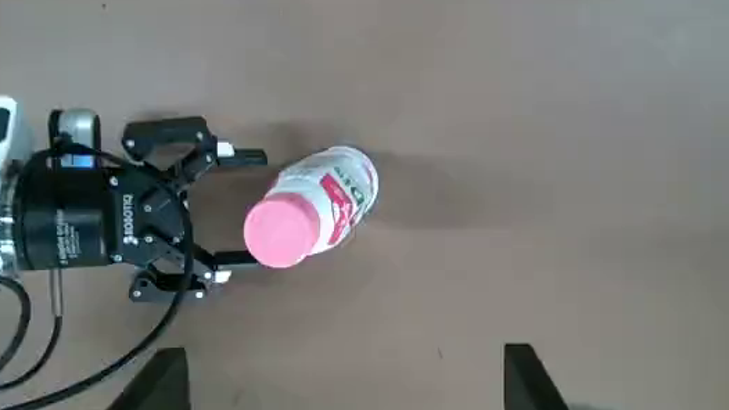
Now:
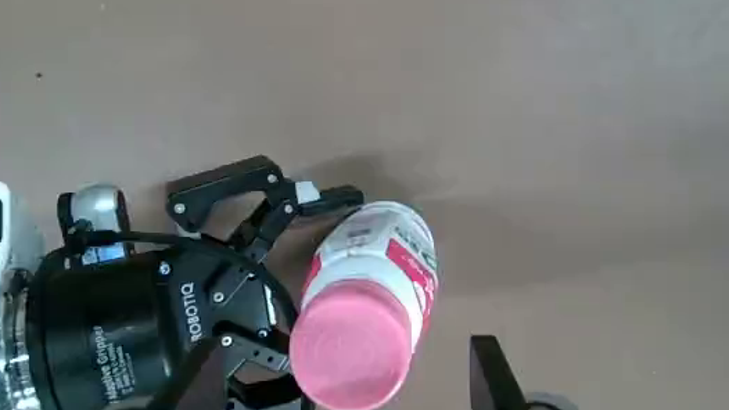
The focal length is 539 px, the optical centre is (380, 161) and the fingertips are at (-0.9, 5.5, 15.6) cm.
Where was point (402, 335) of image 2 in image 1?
[310, 234]
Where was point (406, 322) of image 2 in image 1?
[315, 226]
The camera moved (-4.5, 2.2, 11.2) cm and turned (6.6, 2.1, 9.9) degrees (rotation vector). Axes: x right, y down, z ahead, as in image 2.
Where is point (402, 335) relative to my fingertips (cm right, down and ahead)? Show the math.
Match in image 1: (310, 234)
Lens distortion: small
Without the rotation = (310, 234) rotated by (-6.6, -2.1, -9.9) degrees = (307, 312)
Shift in x = 307 - 402 = -95 px
Pixels from centre = 307 - 380 = -73 px
Depth = (focal length * move right - pixels from centre * move ahead) / shift = (539 * (-4.5) - (-73) * 11.2) / (-95) = (-2425.5 - (-817.6)) / (-95) = -1607.9 / (-95) = 16.9 cm
Right of the camera = (x - centre x) * depth / focal length = (402 - 380) * 16.9 / 539 = 0.7 cm
Down from the camera = (y - centre y) * depth / focal length = (335 - 161) * 16.9 / 539 = 5.5 cm
From the fingertips = (right, down, depth) - fingertips = (0.7, 5.5, 16.9) - (-0.9, 5.5, 15.6) = (1.6, 0.0, 1.3) cm
Would the fingertips close on that exact spot? maybe
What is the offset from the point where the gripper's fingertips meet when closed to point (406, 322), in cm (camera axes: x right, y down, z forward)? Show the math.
Match in image 1: (315, 226)
Lens distortion: small
Without the rotation = (315, 226) rotated by (-6.6, -2.1, -9.9) degrees = (311, 303)
Shift in x = 311 - 406 = -95 px
Pixels from centre = 311 - 380 = -69 px
Depth = (focal length * move right - pixels from centre * move ahead) / shift = (539 * (-4.5) - (-69) * 11.2) / (-95) = (-2425.5 - (-772.8)) / (-95) = -1652.7 / (-95) = 17.4 cm
Right of the camera = (x - centre x) * depth / focal length = (406 - 380) * 17.4 / 539 = 0.8 cm
Down from the camera = (y - centre y) * depth / focal length = (322 - 161) * 17.4 / 539 = 5.2 cm
From the fingertips = (right, down, depth) - fingertips = (0.8, 5.2, 17.4) - (-0.9, 5.5, 15.6) = (1.7, -0.3, 1.8) cm
Would the fingertips close on that exact spot? no
